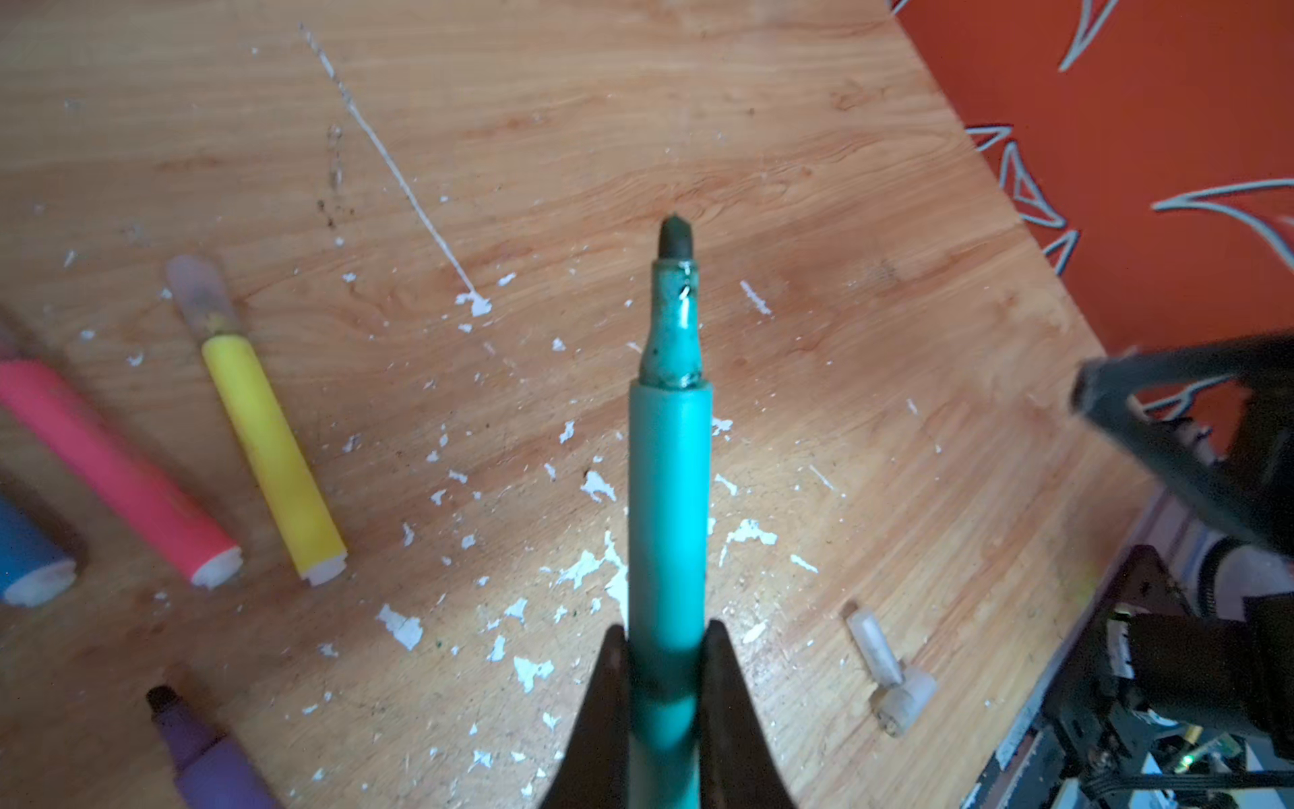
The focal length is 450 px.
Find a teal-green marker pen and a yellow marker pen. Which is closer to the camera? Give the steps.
Teal-green marker pen: at (671, 400), depth ≈ 7.6 cm
Yellow marker pen: at (267, 439), depth ≈ 17.5 cm
Compare the depths: 7.6 < 17.5
Closer to the camera: teal-green marker pen
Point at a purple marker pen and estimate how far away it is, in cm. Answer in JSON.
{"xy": [218, 782], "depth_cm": 14.6}
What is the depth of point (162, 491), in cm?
16.2
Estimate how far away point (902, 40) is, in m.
0.494
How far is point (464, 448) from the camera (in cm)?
21.1
